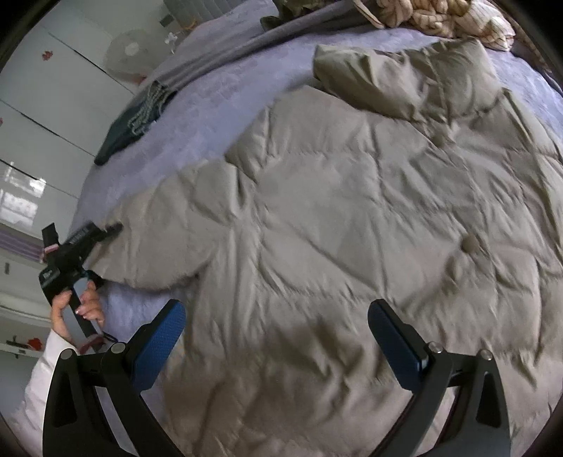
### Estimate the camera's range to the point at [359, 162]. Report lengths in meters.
0.159 meters

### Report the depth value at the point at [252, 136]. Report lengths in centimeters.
19.9 centimeters

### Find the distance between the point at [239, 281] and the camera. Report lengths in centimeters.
17.4 centimeters

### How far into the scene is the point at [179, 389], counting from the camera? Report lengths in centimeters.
16.5 centimeters

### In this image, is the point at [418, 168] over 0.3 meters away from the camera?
no

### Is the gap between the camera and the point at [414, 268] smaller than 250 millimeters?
yes

